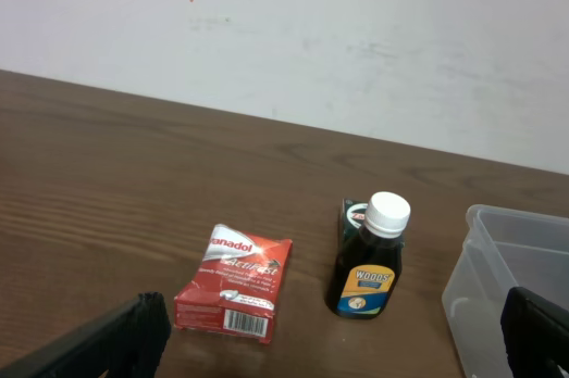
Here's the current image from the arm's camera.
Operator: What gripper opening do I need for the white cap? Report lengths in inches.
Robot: About 1.2 in.
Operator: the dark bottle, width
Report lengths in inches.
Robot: About 1.8 in.
